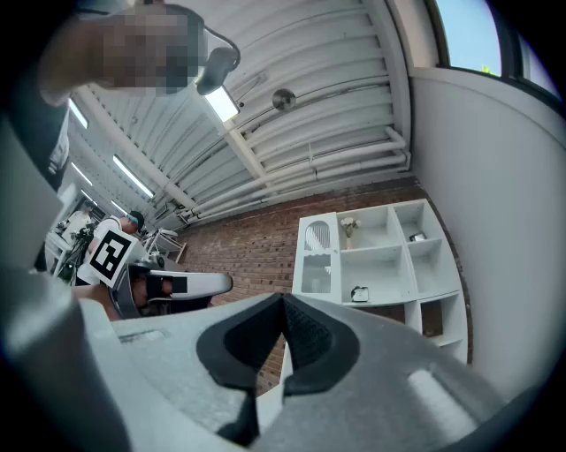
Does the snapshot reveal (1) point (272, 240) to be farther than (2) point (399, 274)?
Yes

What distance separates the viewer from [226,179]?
7.314 ft

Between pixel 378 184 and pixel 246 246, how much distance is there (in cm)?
187.4

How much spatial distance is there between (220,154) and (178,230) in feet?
10.317

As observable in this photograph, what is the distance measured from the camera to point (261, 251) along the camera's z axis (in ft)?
5.226

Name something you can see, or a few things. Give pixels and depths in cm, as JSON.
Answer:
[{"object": "white shelf", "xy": [386, 250], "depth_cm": 73.1}, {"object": "brick wall", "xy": [252, 243], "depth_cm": 174.8}]

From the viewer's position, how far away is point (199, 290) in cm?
12.4

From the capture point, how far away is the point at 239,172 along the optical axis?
2.074m

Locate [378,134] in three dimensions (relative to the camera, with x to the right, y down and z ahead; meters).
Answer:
(1.166, -1.122, 1.259)

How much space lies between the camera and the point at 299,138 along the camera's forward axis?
1516mm

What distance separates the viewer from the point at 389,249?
28.26 inches

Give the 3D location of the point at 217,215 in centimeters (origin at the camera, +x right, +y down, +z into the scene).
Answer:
(-134.8, -18.9, 257.3)

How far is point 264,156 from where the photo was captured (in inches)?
70.52

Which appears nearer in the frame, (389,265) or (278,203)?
(389,265)

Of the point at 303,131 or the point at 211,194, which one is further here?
the point at 211,194

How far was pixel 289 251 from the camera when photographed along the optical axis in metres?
1.417

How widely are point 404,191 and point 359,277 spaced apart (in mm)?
1123

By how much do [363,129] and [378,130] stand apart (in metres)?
0.195
